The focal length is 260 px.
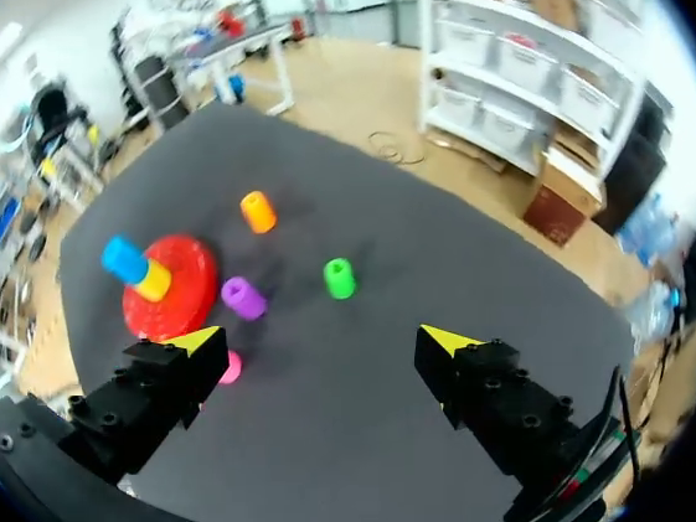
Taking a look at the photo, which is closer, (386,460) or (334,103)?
(386,460)

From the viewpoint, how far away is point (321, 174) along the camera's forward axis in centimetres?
40.4

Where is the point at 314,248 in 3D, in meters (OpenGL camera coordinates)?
(-0.044, 0.016, -0.341)

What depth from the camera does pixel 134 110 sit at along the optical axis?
1.780 m

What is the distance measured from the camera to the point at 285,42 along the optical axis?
283.7cm

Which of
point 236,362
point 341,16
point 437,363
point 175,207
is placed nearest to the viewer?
point 437,363

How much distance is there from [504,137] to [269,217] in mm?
1499

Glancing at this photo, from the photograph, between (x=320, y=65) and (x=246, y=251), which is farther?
(x=320, y=65)

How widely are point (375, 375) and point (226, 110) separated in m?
0.679

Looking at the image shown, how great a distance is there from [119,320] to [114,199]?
353 mm

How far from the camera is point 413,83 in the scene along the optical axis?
185.9cm

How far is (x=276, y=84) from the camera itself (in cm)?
197.7

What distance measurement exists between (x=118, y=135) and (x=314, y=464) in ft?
11.733

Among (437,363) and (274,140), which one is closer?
(437,363)

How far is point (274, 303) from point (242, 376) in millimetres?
100

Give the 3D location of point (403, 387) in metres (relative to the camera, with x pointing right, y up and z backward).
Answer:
(0.061, -0.136, -0.254)

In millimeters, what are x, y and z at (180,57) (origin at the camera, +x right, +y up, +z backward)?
(-1114, 1355, -1085)

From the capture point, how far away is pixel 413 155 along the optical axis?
1416 mm

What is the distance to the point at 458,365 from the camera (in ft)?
0.250

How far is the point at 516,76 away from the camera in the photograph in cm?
86.9

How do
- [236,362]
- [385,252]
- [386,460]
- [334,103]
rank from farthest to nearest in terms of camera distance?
[334,103] > [385,252] > [236,362] > [386,460]

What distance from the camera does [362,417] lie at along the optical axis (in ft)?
0.796

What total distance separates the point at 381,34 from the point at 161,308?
388.3cm
